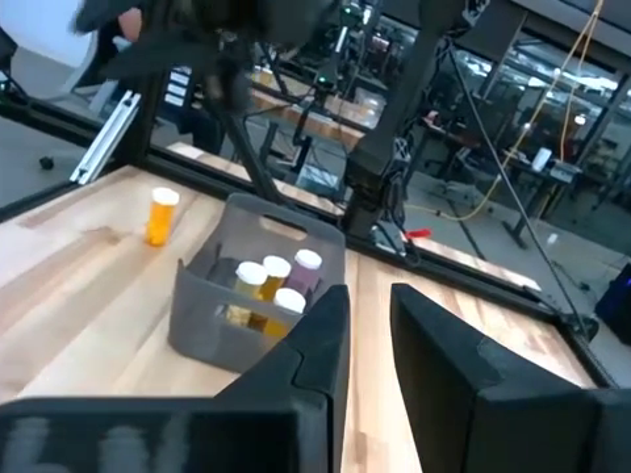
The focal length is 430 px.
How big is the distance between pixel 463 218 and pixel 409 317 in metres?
4.49

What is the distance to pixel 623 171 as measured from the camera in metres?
4.30

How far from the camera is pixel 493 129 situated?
4.40 meters

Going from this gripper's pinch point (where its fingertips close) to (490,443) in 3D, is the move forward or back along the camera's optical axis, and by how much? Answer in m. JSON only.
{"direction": "back", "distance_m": 0.054}

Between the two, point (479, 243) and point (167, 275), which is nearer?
point (167, 275)

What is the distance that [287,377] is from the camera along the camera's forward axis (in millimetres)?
62

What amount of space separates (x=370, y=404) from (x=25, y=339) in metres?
0.28

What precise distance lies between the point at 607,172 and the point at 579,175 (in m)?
0.28

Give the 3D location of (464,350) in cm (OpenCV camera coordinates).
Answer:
(2.5, 1.9, 7.0)

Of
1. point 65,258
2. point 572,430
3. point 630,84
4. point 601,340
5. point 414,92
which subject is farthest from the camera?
point 630,84

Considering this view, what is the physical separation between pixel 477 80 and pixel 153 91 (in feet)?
14.36

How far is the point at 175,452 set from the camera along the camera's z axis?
0.118 feet

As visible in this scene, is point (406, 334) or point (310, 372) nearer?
point (310, 372)

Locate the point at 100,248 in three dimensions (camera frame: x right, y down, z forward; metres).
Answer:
(-0.220, 0.013, 0.449)

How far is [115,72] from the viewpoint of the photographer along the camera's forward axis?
11.05 inches

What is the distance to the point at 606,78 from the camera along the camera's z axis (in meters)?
4.12

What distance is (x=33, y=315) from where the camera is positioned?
34.3 cm

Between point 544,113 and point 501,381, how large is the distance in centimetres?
503.9

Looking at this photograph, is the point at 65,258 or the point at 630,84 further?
the point at 630,84

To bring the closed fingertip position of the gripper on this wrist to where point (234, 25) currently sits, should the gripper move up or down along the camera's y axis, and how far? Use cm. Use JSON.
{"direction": "up", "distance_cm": 16.8}

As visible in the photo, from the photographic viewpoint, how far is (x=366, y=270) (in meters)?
0.63

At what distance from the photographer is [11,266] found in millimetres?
382

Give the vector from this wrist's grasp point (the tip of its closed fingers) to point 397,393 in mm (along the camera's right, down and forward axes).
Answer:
(64, 134, 302)

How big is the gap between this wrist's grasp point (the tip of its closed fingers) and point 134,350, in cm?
29.6

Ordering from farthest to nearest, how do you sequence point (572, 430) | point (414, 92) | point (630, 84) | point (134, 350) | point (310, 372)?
point (630, 84) > point (414, 92) > point (134, 350) > point (310, 372) > point (572, 430)

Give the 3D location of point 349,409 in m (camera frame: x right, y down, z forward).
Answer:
(0.030, 0.150, 0.371)

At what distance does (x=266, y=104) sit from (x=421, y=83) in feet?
3.88
